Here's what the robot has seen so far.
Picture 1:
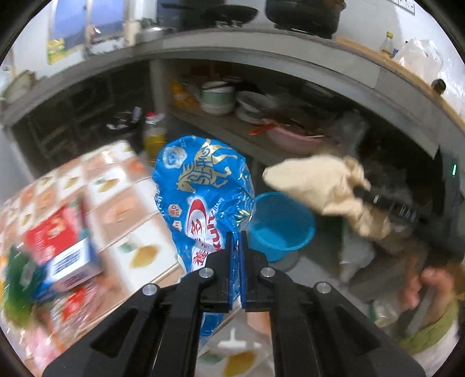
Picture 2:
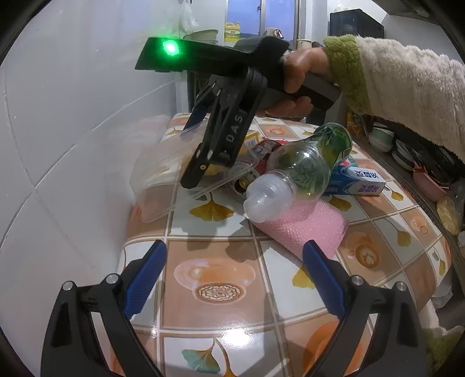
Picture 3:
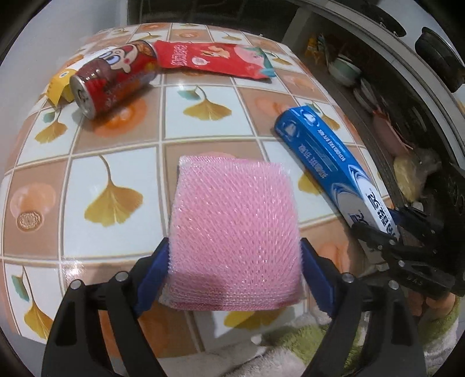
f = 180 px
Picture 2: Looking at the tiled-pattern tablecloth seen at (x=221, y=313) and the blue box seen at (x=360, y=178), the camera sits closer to the tiled-pattern tablecloth.
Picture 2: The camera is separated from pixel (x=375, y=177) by 10.3 in.
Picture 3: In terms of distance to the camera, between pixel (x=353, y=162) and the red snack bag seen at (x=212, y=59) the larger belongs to the red snack bag seen at (x=212, y=59).
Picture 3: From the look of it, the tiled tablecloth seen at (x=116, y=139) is 5.5 in from the camera.
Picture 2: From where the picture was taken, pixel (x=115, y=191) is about 7.9 in away.
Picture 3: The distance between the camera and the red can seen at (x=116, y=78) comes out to 4.6 in.
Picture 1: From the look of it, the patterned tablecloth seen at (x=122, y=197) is 11.9 in from the camera.
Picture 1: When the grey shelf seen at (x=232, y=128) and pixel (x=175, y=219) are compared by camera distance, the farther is the grey shelf seen at (x=232, y=128).
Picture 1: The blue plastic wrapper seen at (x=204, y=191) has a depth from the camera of 5.6 in.
